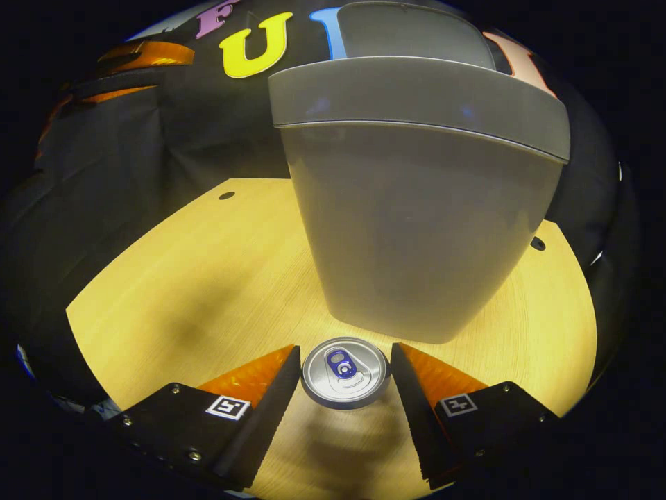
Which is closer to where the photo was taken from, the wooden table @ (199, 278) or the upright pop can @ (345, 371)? the upright pop can
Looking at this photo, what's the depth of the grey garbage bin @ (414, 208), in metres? 0.113 m
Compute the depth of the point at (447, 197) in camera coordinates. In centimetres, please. 10.0 cm
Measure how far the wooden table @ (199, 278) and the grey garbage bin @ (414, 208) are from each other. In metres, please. 0.360 m
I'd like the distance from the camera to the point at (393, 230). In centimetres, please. 12.8 cm
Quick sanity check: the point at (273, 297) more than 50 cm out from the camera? nope
